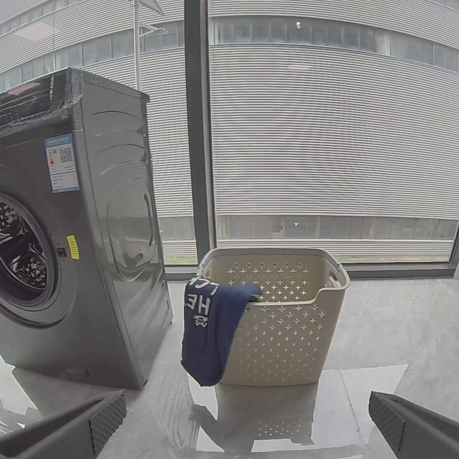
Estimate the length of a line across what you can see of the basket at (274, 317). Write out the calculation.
Physical span ≈ 41.3 cm
Endpoints: (274, 248), (274, 385)
Apparent span = 385 − 248 = 137 px
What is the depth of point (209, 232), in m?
1.150
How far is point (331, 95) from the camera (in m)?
1.016
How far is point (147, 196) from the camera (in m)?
0.767
